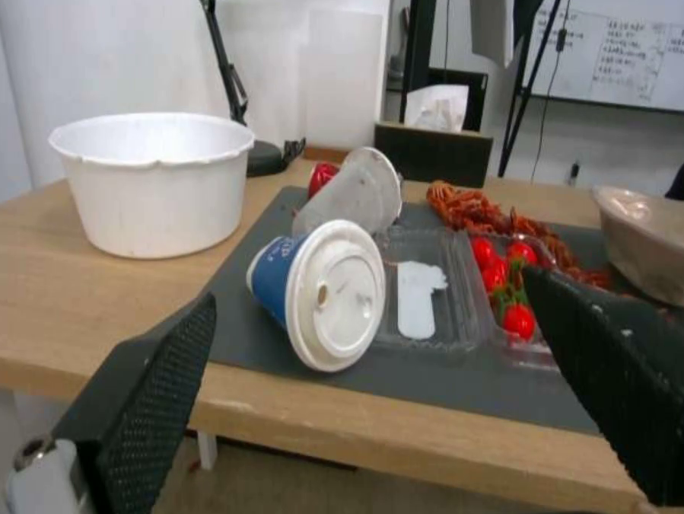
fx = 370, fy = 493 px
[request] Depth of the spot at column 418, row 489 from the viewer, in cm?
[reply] I'd estimate 114.4 cm.
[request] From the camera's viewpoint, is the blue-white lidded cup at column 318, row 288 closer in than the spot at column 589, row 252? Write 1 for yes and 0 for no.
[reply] 1
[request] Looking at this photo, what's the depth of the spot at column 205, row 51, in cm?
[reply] 81.9 cm, roughly.
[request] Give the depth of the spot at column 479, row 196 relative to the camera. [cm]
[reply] The camera is 55.7 cm from the spot at column 479, row 196.
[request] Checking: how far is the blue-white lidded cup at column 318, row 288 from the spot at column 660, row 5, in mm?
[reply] It's about 2810 mm.
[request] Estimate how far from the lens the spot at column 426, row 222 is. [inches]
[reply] 22.0 in, roughly.
